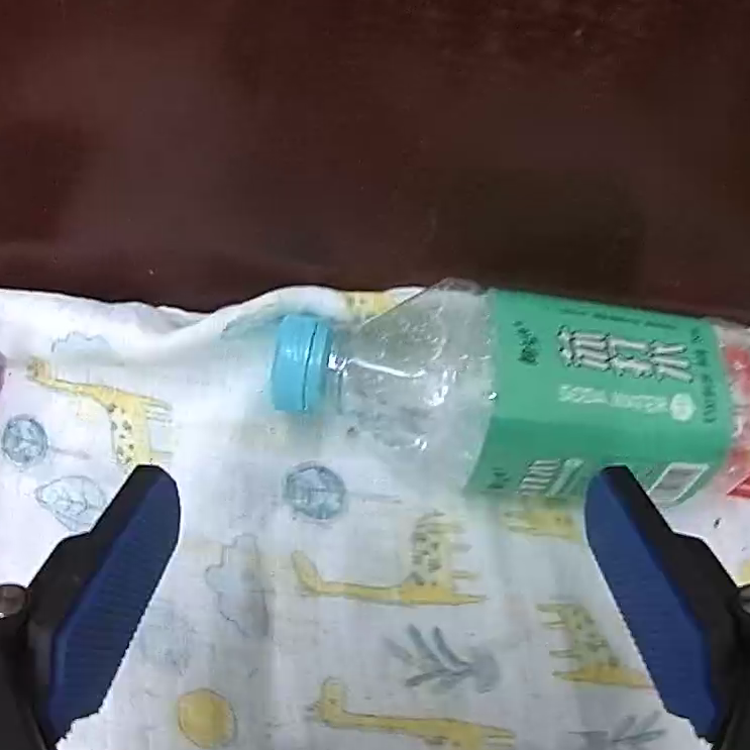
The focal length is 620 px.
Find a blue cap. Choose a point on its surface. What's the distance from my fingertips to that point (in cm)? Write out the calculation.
Where the fingertips would meet: pixel (389, 472), depth ≈ 13.1 cm
Blue cap: pixel (300, 336), depth ≈ 18.2 cm
Ahead = object depth - fingertip depth = 18.2 - 13.1 = 5.1 cm
Right of the fingertips ≈ -2.7 cm
Down from the fingertips ≈ -2.7 cm
Distance = √(ahead² + right² + down²) = √(5.1² + (-2.7)² + (-2.7)²) = 6.4 cm
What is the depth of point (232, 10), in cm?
13.5
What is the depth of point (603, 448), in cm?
16.0
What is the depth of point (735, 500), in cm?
20.2
